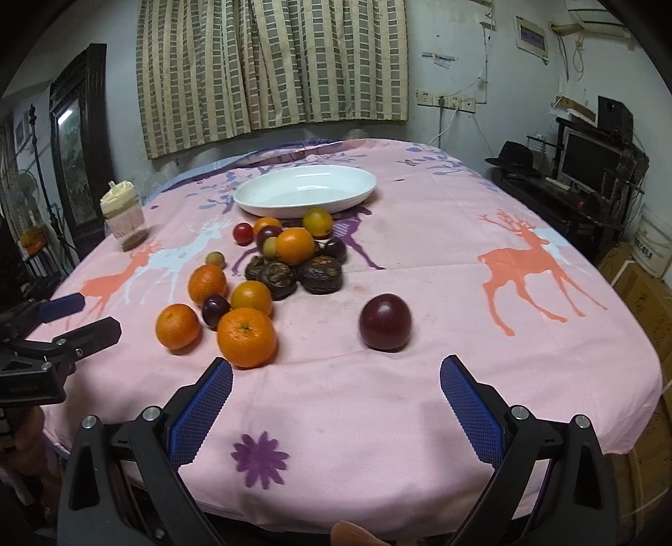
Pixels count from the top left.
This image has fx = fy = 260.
Q: If the dark purple fruit located at (386, 315) should be pushed toward the large orange located at (246, 334), do the fingers go on its right or left side in the camera image?
A: right
Q: Reading the objects left to right like words in a sentence, does the large orange located at (246, 334) come after or before the dark purple fruit located at (386, 315)?
A: before
